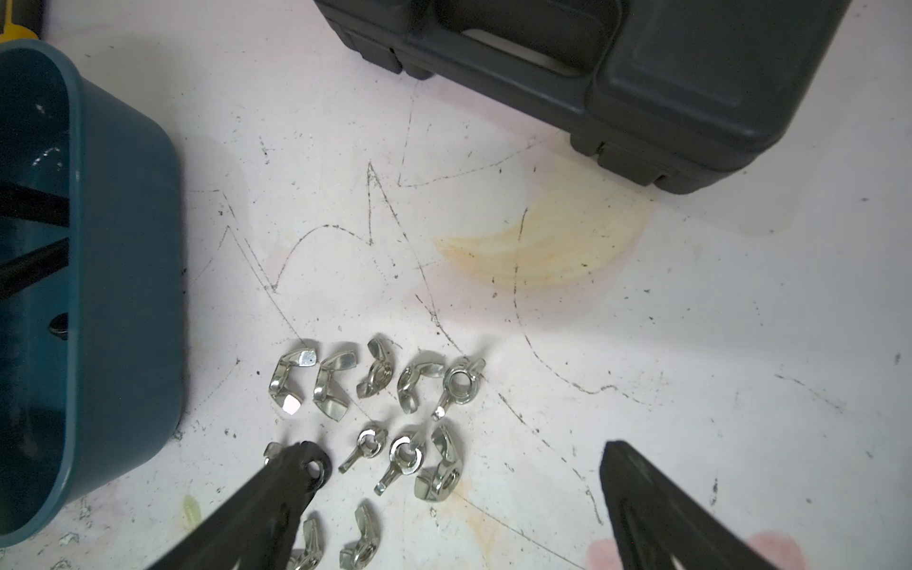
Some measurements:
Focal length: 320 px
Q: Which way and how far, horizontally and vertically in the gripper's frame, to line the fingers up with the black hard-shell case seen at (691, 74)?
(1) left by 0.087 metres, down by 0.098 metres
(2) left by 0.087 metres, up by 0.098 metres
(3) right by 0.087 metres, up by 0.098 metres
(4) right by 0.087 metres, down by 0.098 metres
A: (3)
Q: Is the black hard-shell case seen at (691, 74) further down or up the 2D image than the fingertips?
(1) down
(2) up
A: (2)
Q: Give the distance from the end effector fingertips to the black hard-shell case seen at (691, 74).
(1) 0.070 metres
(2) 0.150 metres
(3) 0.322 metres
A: (2)
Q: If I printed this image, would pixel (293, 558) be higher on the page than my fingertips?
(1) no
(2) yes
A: (1)
